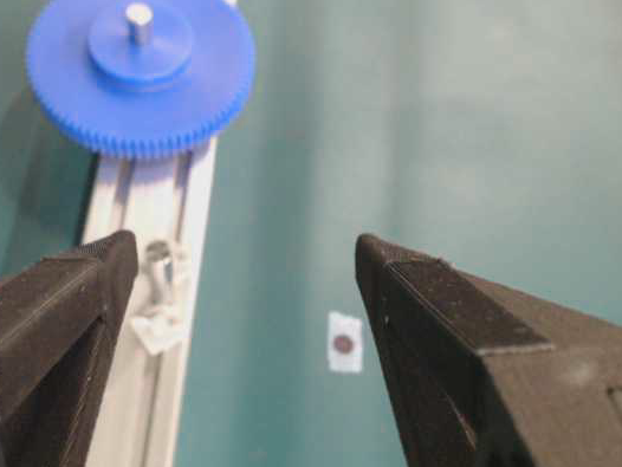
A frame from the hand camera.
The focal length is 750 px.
1. Quick one: pixel column 552, row 409 nearer the lens than pixel column 603, row 212?
yes
2. Pixel column 552, row 409 and pixel column 110, row 216: distance, in m?
approximately 0.318 m
3. Give the depth of pixel column 110, row 216 relative to the camera. [m]
approximately 0.380 m
4. How far does pixel column 166, row 298 lie from the point of view of this shot, in m?
approximately 0.359 m
5. How far off is pixel column 34, row 118 from whoever took this picture, in m?
approximately 0.428 m
6. Estimate how far from the lens pixel column 345, row 198 is. [m]
approximately 0.434 m
7. Pixel column 245, row 44 — depth, in m?
approximately 0.402 m
